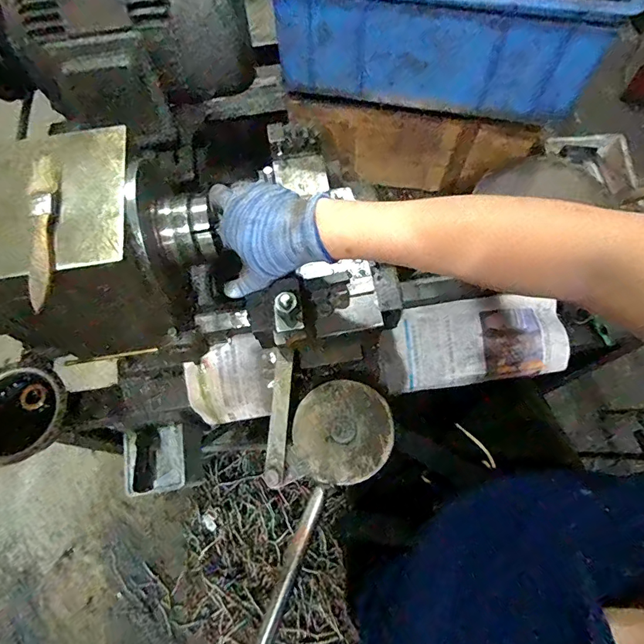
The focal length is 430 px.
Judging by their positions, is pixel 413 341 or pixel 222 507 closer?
pixel 413 341

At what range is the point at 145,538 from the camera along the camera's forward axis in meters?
1.203

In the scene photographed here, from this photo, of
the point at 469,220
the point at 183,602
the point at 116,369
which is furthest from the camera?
the point at 183,602

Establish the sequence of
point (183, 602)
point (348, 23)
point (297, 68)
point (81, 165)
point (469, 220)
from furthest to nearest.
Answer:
point (183, 602)
point (297, 68)
point (348, 23)
point (81, 165)
point (469, 220)

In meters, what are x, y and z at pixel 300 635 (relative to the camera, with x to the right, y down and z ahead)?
(-0.054, 0.790, 1.075)

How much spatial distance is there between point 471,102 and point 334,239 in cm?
34.4

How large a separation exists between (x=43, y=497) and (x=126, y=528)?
25.1cm

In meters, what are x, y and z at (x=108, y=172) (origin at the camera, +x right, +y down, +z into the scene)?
(-0.197, -0.138, 0.394)

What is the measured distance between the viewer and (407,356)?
604mm

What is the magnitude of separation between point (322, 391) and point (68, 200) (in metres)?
0.294

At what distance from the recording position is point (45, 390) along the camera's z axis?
1.968 feet

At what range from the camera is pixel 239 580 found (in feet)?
3.633

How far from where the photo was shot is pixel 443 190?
2.354 ft

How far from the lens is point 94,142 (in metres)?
0.406

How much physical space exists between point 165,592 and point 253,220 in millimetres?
1180

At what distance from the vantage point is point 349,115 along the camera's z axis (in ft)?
1.992

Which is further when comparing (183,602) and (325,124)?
(183,602)

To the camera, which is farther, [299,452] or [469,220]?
[299,452]

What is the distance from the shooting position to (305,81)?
56.9cm

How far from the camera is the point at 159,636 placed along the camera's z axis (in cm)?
111.0

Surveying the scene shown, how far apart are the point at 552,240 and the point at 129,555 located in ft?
4.416

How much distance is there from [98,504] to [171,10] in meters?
1.255

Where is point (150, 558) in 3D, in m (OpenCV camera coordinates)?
(-0.474, 0.654, 1.179)
